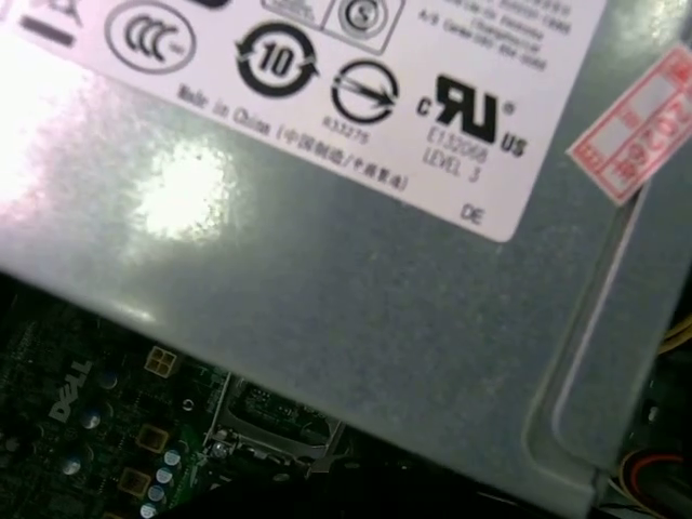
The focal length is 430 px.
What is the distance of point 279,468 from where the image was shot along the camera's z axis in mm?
172

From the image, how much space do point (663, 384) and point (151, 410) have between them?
0.723ft

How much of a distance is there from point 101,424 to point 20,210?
0.170 metres

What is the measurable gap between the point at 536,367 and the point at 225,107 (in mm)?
35

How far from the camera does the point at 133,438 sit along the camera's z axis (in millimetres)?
173

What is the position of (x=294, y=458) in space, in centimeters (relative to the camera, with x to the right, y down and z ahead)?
(-2.1, 7.8, 17.0)

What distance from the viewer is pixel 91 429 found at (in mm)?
173

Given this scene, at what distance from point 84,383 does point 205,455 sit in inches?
2.29

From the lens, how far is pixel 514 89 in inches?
1.49

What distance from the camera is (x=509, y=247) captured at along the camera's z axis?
0.037 metres

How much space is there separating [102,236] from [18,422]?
0.189m

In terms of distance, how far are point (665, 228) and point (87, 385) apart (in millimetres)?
199

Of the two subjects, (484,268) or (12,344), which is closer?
(484,268)

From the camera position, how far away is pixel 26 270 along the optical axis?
0.119 feet

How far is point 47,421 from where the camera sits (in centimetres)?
17.3

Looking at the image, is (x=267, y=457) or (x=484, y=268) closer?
(x=484, y=268)

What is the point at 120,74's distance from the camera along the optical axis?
37 millimetres

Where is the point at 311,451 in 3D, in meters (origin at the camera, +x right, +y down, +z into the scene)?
(-0.014, 0.076, 0.172)

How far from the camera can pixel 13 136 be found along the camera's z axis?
0.037 m

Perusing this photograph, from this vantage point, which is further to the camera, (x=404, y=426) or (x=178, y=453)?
(x=178, y=453)

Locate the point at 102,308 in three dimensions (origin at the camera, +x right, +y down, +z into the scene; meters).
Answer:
(-0.021, 0.004, 0.036)
